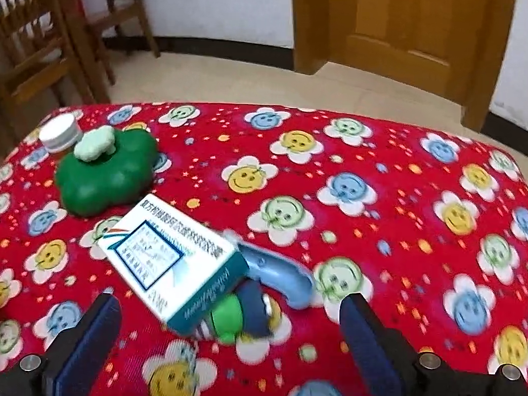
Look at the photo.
1. Where along the depth axis is the box, counting from the camera?
1) 15.0 centimetres
2) 8.4 centimetres
1
2. How far does the red flowered cloth lie from the point of view of this shot?
1) 11.0 centimetres
2) 18.5 centimetres
2
3. In three-dimensional space, how far apart are the box at (174, 262) and the red flowered cloth at (424, 221)?
1) 16.4 centimetres
2) 34.3 centimetres
1
4. Hey, how wide's the box?
1) 4.9 centimetres
2) 7.8 centimetres
1
